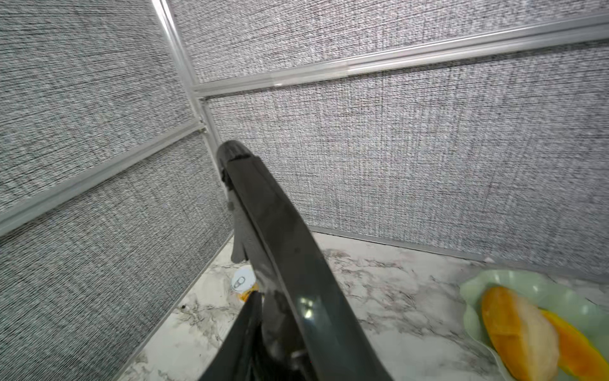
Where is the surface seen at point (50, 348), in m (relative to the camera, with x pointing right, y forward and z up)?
(-0.496, 0.428, -0.308)

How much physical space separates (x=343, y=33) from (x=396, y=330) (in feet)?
1.923

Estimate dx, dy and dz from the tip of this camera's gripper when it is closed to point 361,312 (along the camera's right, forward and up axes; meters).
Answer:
(0.148, 0.395, -0.223)

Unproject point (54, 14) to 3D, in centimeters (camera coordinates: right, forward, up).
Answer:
(-45.6, 39.8, 29.9)

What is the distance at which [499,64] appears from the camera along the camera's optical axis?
0.357 meters

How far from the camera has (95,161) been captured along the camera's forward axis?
1.523 feet

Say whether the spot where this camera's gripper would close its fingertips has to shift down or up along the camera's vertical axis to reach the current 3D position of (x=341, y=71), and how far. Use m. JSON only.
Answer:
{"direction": "up", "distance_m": 0.275}

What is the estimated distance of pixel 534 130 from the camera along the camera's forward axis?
1.239 feet

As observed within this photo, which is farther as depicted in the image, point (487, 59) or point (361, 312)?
point (361, 312)

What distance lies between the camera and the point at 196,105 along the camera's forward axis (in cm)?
66.4

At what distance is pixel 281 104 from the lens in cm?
58.0

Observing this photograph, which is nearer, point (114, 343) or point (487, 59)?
point (487, 59)

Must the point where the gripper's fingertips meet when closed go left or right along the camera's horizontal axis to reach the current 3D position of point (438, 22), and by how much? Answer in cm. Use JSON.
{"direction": "right", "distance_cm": 24.2}

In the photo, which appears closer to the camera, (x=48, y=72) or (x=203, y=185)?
(x=48, y=72)

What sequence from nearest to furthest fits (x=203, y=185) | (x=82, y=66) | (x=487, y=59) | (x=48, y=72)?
(x=487, y=59), (x=48, y=72), (x=82, y=66), (x=203, y=185)

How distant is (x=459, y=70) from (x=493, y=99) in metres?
0.077

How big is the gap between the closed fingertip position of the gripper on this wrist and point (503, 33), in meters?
0.477

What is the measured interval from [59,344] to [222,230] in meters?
0.459

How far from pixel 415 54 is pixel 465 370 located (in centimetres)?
53.9

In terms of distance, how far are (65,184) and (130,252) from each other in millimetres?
203

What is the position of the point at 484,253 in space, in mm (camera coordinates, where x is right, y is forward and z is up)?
(478, 540, -161)

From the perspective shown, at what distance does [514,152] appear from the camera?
0.408 m

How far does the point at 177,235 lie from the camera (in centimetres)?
65.4

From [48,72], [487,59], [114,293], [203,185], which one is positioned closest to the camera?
[487,59]

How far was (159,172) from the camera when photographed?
59.6cm

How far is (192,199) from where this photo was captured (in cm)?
69.4

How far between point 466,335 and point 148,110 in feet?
2.850
